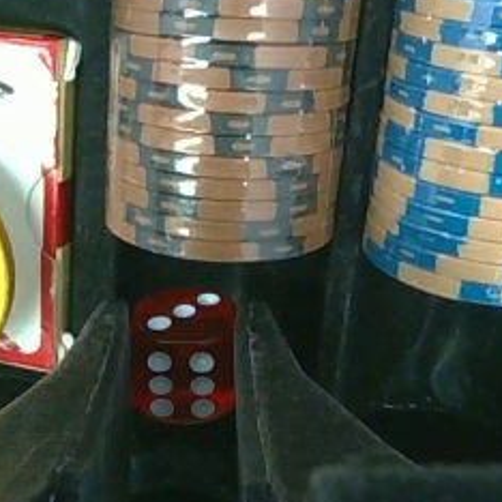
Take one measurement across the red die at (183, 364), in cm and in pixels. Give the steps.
True span ≈ 2.3 cm
Edges: (183, 286), (183, 423)
Span in the image = 423 - 286 = 137 px
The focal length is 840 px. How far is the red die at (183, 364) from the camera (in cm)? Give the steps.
Distance = focal length × true span / span in the image = 840 × 2.3 / 137 = 14.1 cm
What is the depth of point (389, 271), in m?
0.131
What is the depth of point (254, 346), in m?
0.121
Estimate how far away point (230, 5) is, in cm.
11.9
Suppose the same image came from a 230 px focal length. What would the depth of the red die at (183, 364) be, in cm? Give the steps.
Distance = focal length × true span / span in the image = 230 × 2.3 / 137 = 3.9 cm
